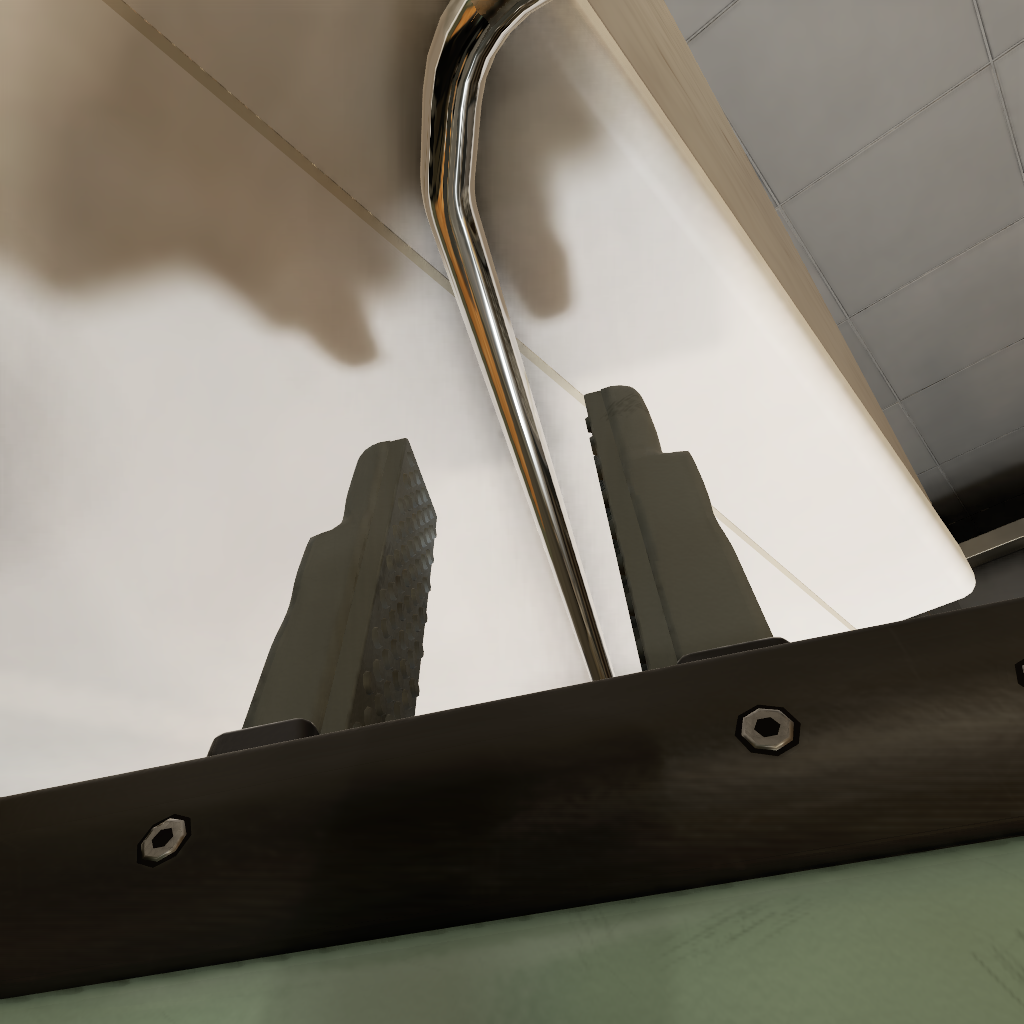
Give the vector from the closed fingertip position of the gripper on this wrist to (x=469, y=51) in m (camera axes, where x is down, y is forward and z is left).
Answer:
(-0.061, -0.034, 0.006)

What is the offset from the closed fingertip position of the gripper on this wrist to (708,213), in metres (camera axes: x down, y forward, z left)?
(-0.052, 0.008, -0.043)

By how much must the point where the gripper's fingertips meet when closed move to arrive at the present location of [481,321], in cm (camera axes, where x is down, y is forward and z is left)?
(-2.9, 0.7, 0.5)

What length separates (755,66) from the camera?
97.7 cm

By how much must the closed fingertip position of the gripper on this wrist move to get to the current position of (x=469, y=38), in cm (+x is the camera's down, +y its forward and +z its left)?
(-6.2, -3.6, 0.5)

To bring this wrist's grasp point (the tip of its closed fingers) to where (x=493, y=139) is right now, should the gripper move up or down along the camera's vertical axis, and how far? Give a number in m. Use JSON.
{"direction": "up", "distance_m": 0.058}

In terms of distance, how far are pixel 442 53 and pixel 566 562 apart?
143mm

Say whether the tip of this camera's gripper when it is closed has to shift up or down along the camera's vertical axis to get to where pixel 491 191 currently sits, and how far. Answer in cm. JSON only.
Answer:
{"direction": "up", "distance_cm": 5.2}

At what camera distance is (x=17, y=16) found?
0.381 feet

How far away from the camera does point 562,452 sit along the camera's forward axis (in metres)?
0.21

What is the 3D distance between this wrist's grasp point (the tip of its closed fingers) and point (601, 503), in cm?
9.0

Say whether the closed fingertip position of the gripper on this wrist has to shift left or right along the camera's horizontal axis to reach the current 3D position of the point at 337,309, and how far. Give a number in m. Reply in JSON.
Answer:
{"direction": "left", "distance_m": 0.037}

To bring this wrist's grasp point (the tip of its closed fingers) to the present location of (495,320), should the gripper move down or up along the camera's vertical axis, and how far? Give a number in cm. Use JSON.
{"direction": "up", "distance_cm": 2.9}

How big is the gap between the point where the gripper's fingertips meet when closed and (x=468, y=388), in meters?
0.04

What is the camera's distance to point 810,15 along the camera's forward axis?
935 mm

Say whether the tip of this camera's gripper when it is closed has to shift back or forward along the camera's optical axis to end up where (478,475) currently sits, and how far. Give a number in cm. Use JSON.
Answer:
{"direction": "forward", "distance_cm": 6.7}

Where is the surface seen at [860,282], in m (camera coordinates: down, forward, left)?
(-0.390, 1.287, -0.592)

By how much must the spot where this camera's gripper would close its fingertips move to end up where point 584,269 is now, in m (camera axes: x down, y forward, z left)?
(-0.042, 0.013, -0.017)
